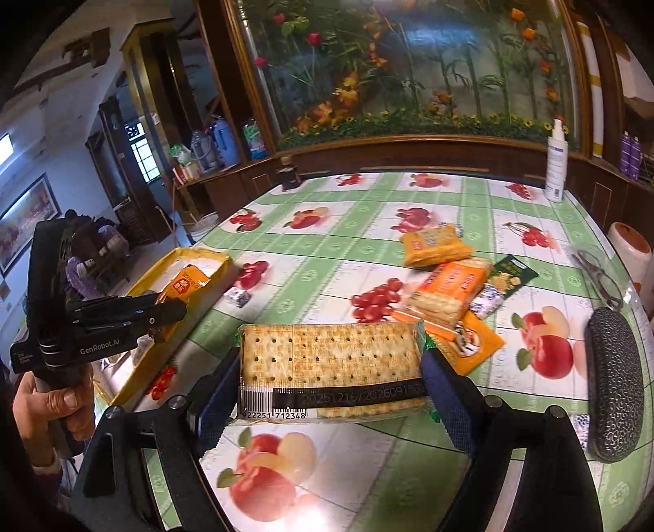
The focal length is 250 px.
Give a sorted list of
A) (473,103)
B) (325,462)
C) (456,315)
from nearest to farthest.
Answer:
(325,462), (456,315), (473,103)

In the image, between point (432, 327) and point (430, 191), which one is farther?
point (430, 191)

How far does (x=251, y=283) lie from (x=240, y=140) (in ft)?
4.837

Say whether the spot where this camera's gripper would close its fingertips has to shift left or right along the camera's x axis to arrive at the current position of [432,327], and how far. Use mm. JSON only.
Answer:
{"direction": "right", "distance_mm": 85}

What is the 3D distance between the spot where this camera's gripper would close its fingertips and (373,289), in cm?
16.4

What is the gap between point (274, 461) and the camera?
0.522 feet

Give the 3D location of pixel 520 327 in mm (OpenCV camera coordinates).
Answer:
(182, 44, 194)

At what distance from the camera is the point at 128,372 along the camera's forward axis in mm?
259

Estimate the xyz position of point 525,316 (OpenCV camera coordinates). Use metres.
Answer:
(0.195, 0.035, 0.201)

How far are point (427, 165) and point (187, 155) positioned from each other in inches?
69.62

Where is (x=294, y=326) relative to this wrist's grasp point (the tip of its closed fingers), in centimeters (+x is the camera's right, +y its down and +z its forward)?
(-1.9, -1.6, -1.5)

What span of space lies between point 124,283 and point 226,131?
8.006 feet

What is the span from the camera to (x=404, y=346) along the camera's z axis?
11.6cm

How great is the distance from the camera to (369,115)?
1.086 metres

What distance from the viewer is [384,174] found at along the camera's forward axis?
56.6cm

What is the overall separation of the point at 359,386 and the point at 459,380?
41 mm

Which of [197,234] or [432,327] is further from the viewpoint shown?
[197,234]

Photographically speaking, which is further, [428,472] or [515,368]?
[515,368]

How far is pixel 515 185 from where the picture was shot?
1.364 ft

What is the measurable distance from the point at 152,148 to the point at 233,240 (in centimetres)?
220.2

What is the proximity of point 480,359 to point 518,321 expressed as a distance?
0.225ft

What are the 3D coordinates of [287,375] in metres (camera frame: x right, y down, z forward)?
(-0.019, 0.039, 0.099)

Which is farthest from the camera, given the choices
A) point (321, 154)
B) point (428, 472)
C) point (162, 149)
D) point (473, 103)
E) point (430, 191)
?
point (162, 149)

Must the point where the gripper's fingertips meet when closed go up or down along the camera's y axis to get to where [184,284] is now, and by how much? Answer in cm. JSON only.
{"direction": "up", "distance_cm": 3.5}

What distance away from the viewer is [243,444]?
0.174 metres

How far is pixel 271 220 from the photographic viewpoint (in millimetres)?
511

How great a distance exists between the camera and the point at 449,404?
0.077m
